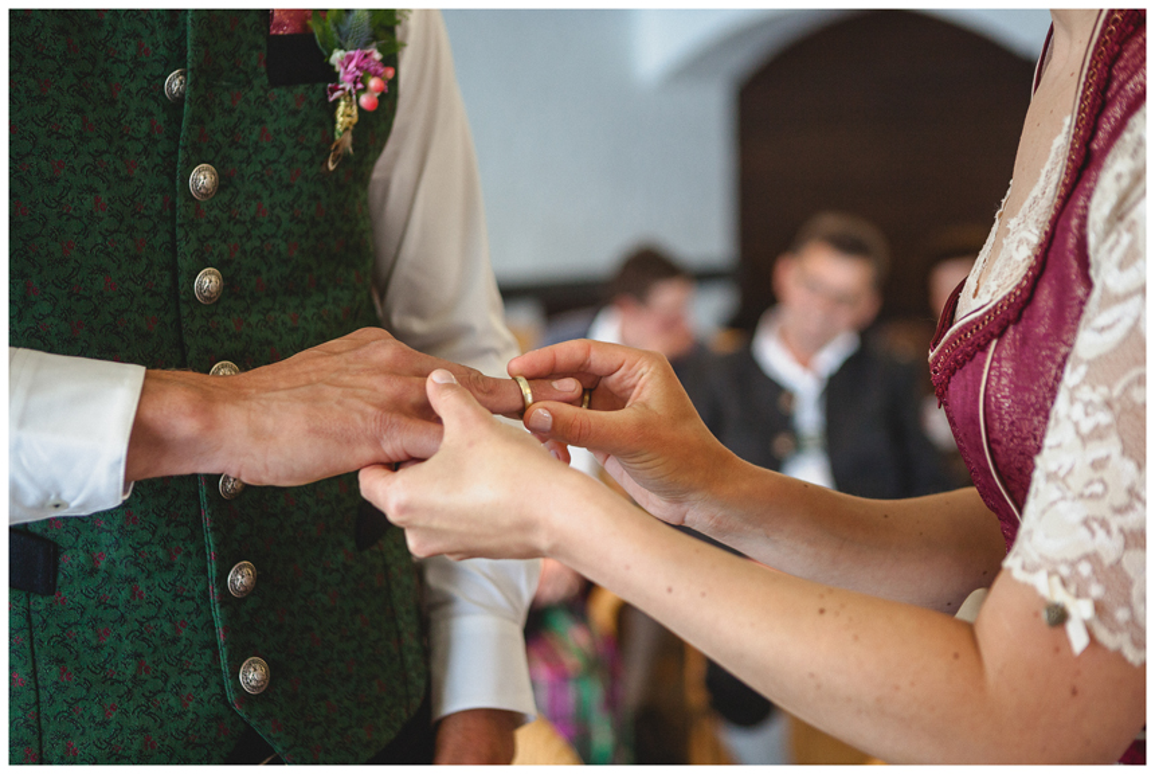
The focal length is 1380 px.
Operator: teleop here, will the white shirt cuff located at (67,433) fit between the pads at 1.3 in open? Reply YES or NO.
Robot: NO
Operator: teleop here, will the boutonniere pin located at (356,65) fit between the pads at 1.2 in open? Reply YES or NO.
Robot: NO
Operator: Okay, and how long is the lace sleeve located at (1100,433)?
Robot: about 9.4 in
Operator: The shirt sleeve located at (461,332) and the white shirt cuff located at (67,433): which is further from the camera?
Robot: the shirt sleeve
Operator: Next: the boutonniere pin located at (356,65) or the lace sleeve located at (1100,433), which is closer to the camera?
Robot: the lace sleeve
